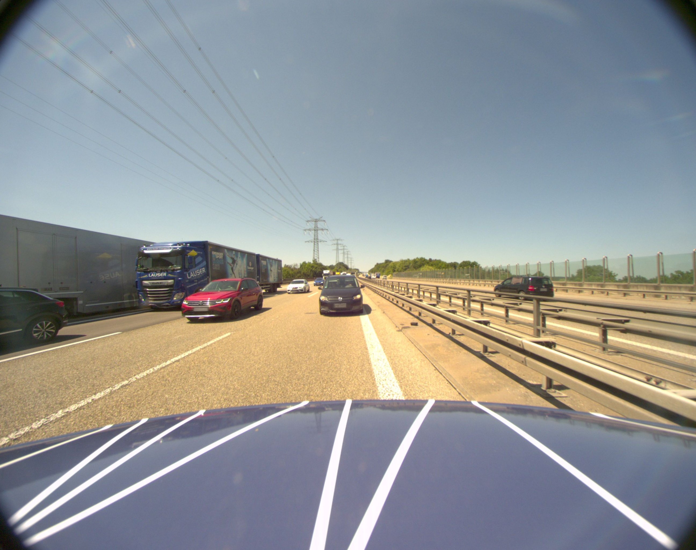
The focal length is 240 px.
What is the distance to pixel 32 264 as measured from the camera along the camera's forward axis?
935cm

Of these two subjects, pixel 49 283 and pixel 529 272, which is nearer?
pixel 49 283

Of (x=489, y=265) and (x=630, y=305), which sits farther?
(x=489, y=265)

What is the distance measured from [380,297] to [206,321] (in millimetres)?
10753

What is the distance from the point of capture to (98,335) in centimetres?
786

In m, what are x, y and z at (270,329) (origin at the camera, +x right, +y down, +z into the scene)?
(-2.56, 1.69, 7.94)

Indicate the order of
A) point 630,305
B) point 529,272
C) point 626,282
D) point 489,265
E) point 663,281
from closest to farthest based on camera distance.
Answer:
point 630,305 < point 663,281 < point 626,282 < point 529,272 < point 489,265

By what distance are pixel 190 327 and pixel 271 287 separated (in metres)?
17.9

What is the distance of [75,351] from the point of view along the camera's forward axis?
240 inches

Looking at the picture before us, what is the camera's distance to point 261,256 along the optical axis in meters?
23.7

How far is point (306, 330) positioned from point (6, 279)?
10.9m

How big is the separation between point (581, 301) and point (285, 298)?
1862 centimetres

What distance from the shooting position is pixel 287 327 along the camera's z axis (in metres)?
8.30

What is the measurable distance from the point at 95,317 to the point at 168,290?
3.53 meters

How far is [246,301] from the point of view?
34.1ft

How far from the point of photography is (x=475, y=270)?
46.9 metres

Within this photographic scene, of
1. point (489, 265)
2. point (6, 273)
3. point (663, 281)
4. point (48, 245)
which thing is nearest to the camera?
point (6, 273)

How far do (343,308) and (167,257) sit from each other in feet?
32.4

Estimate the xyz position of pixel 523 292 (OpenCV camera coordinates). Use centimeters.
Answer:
(1148, 96, 1613)

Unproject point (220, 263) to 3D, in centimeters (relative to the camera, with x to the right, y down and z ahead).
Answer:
(-850, -94, 1612)

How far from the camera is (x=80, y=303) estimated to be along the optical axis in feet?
36.0

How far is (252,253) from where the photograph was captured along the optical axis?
21.3 m

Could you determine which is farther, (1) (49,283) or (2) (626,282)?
(2) (626,282)
